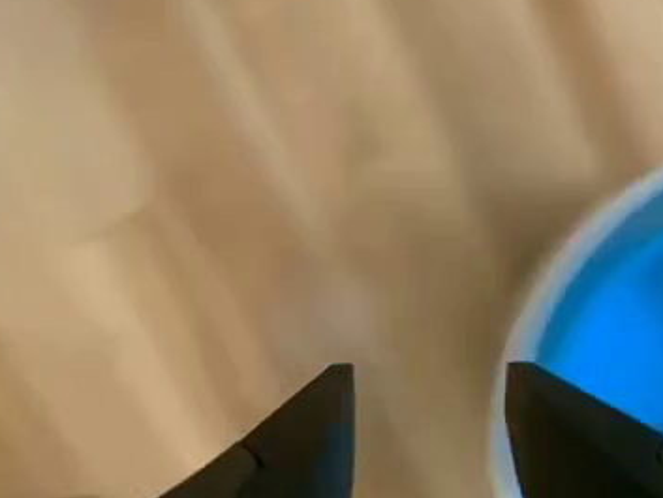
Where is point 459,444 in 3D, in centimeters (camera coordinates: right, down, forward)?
(4.8, 7.3, 22.4)

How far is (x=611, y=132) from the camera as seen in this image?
0.675 feet

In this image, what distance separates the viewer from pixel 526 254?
213mm

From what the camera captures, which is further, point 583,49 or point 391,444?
point 391,444

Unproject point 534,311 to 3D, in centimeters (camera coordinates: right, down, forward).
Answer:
(7.2, 2.2, 21.1)

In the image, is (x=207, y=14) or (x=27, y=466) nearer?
(x=207, y=14)

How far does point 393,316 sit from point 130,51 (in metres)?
0.125

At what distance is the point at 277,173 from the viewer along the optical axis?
213 millimetres

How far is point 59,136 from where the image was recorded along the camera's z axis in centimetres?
21.4

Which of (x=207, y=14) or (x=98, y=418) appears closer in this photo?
(x=207, y=14)

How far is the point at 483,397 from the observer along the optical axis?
0.726 feet

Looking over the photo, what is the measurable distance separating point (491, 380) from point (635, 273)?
0.063 metres

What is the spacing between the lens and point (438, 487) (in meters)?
0.227

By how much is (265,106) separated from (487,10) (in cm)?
7.9

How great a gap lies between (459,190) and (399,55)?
1.93 inches

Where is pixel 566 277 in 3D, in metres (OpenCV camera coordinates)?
(0.079, 0.009, 0.200)

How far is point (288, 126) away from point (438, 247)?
0.066 m

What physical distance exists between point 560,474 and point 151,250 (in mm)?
171

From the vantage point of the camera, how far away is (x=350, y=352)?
0.221 m

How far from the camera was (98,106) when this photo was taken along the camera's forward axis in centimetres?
21.2

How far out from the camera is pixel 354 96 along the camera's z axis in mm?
208
